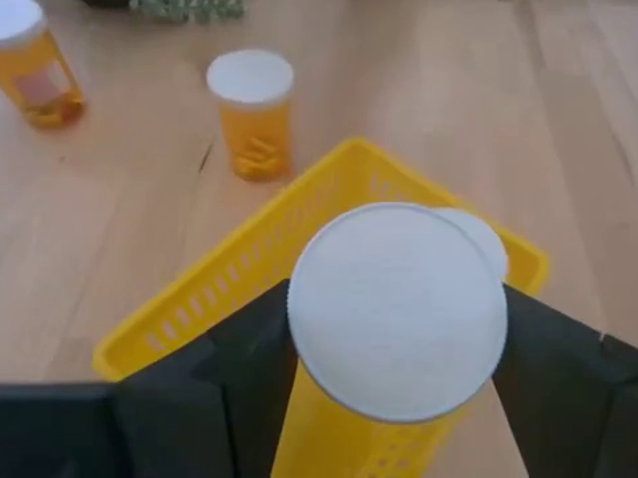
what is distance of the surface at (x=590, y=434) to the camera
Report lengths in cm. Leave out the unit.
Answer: 6
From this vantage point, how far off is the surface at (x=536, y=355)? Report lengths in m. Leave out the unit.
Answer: 0.08
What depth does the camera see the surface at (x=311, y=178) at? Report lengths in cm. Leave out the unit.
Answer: 20
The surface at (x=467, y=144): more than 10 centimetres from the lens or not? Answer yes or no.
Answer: yes
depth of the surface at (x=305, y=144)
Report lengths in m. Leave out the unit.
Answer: 0.29
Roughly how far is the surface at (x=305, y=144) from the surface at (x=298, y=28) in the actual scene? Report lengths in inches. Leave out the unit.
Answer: 5
